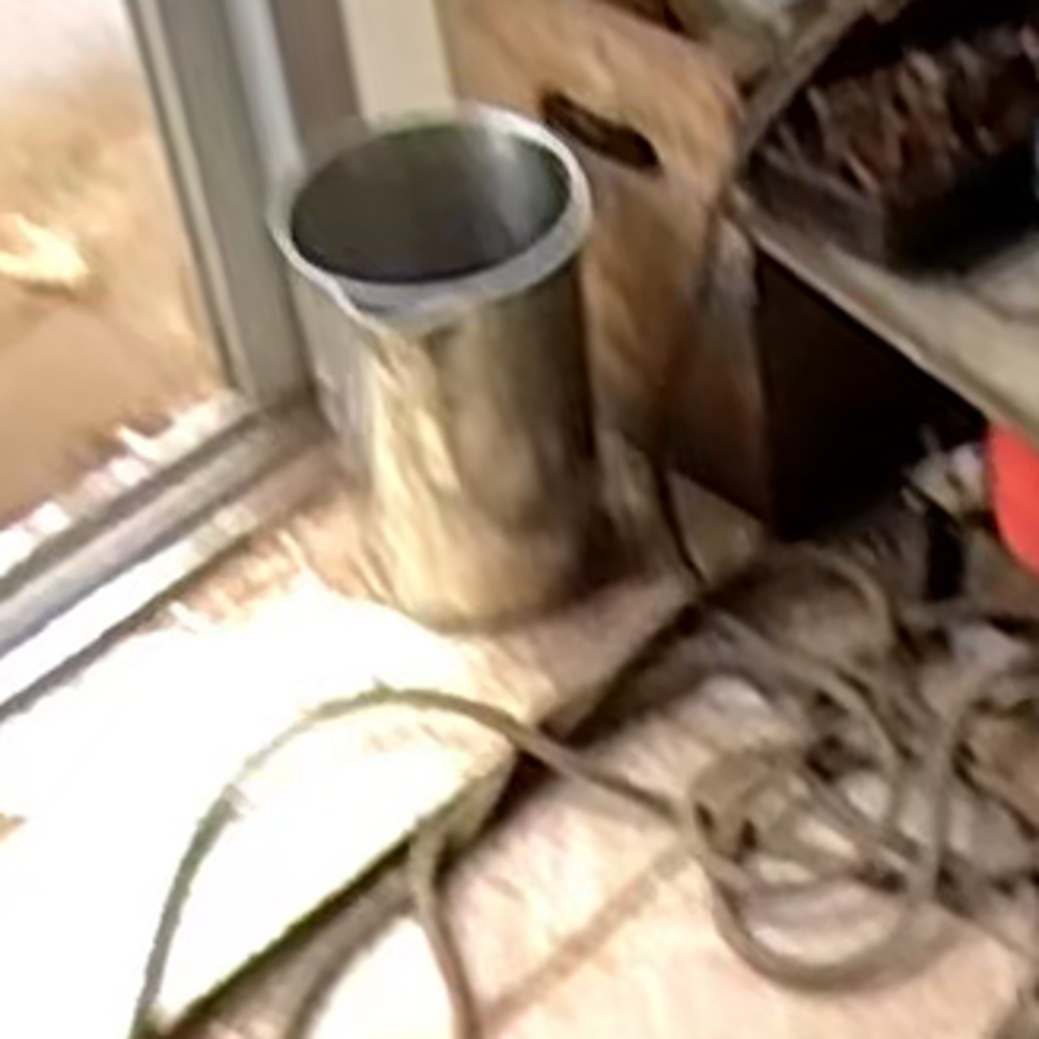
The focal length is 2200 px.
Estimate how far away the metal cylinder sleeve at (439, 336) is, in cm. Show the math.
Opposite edges: (404, 115), (549, 613)
Actual span ≈ 24.2 cm
Span in the image = √((549 − 404)² + (613 − 115)²) = 519 px
Depth = focal length × actual span ÷ span in the image = 2200 × 24.2 ÷ 519 = 102.6 cm
